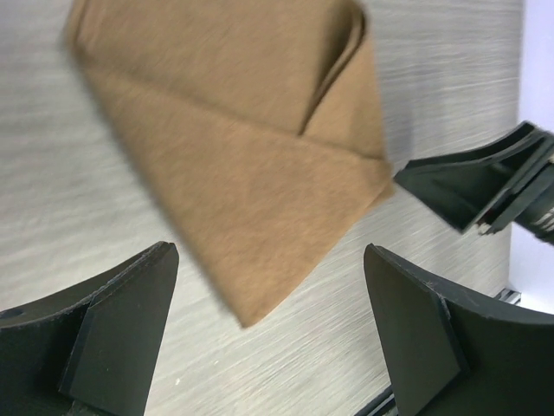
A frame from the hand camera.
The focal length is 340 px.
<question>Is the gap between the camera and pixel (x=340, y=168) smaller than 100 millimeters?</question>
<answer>no</answer>
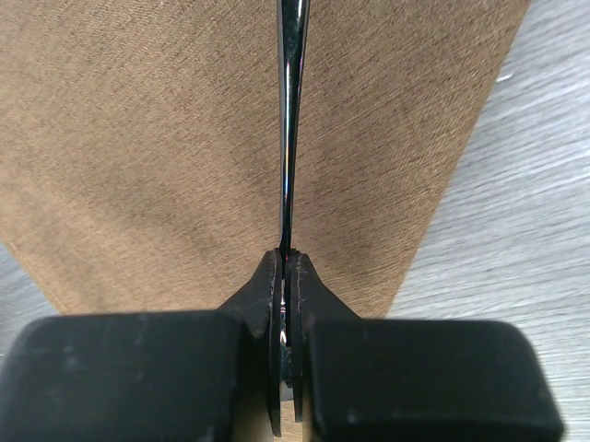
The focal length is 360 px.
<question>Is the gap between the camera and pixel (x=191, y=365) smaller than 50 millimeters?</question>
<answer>yes</answer>
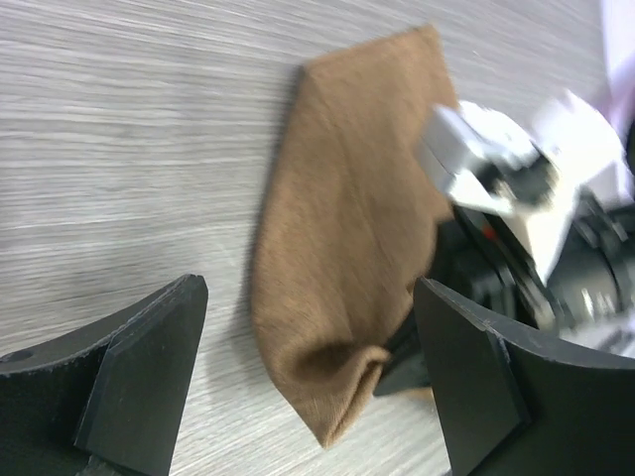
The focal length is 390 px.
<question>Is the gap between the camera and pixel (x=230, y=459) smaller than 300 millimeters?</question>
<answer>yes</answer>
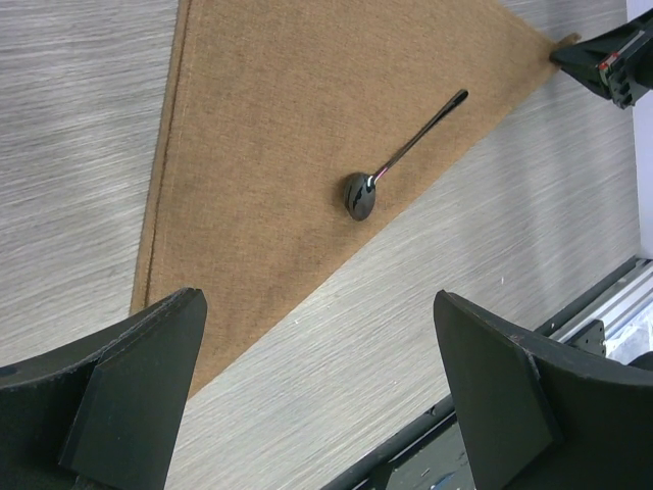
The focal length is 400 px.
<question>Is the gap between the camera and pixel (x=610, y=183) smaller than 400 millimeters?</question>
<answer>no</answer>
